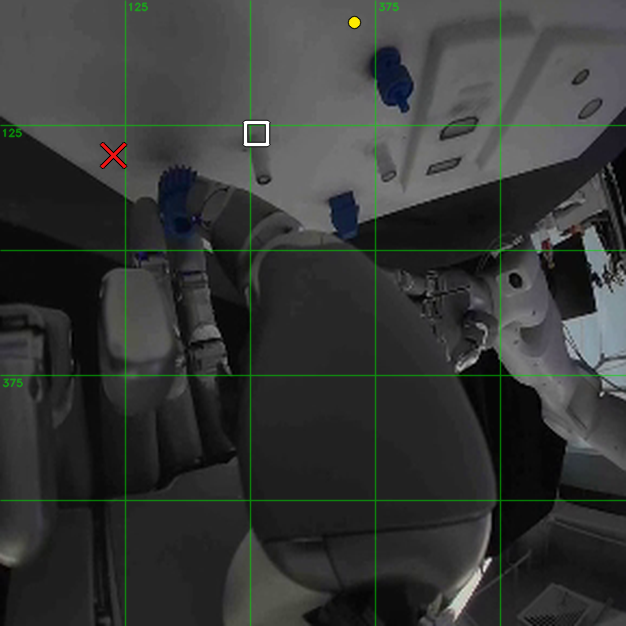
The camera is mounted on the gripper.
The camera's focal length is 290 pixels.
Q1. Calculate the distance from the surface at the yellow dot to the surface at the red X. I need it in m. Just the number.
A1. 0.109

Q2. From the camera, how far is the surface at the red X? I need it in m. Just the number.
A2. 0.100

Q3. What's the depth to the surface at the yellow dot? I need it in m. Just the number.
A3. 0.084

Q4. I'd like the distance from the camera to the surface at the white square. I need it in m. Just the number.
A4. 0.123

